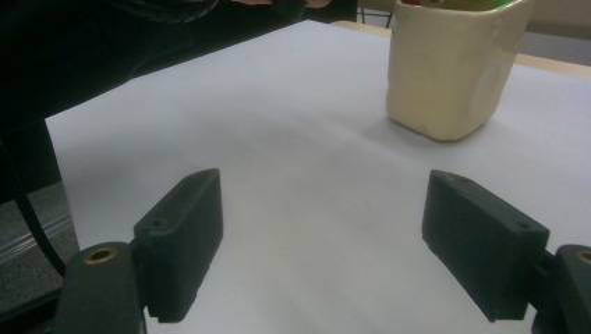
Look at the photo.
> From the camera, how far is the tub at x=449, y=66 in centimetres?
22.9
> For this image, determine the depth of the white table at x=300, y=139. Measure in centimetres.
30.5
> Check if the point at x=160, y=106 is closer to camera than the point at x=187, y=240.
Nope
